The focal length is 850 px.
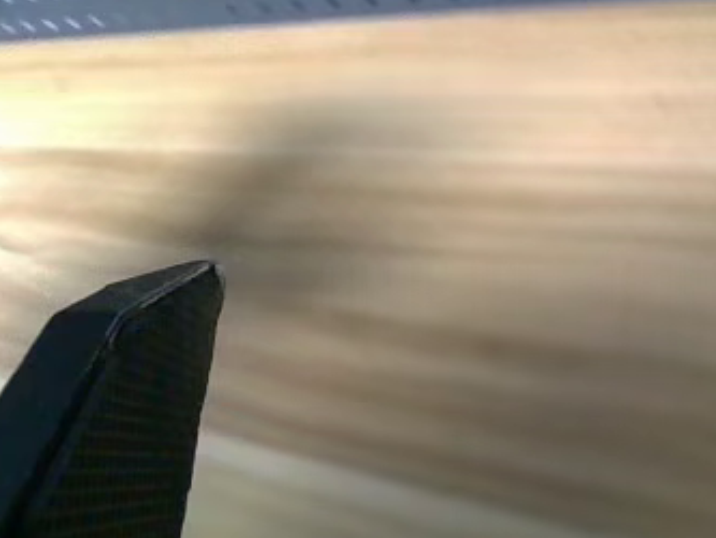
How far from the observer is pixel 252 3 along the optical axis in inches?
20.38

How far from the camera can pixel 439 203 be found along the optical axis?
1.178 ft

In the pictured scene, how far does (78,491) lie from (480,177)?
305 mm

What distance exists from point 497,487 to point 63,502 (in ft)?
0.726

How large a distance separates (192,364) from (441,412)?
8.27 inches

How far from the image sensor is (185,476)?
9.1cm

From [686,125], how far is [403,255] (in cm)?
12.6

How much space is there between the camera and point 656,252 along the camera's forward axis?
29.5cm

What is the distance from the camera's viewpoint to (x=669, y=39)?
0.353 meters

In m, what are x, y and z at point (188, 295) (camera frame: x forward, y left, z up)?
(0.093, 0.018, -0.003)

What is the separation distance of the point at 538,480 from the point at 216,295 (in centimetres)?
18.7

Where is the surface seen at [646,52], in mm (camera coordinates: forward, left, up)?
(355, -126, 95)

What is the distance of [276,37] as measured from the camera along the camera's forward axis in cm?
49.2

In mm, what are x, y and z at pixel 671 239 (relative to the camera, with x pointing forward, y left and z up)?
(296, -113, 11)

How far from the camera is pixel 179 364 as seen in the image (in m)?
0.090

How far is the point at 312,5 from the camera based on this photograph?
49.7cm

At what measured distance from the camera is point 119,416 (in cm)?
7.3

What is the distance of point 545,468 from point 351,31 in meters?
0.284
